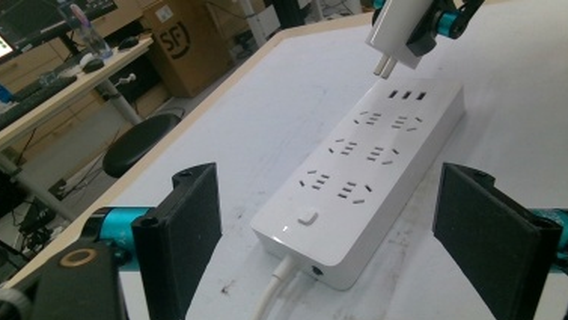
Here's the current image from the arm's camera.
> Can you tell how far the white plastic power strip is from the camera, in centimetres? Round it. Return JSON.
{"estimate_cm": 25}
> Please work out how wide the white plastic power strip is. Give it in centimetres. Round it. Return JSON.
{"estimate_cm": 9}
